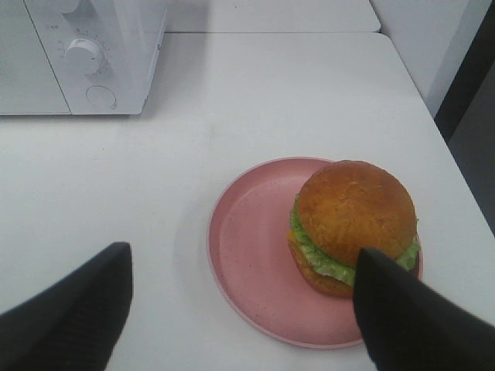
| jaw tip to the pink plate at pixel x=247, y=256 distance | 27 centimeters |
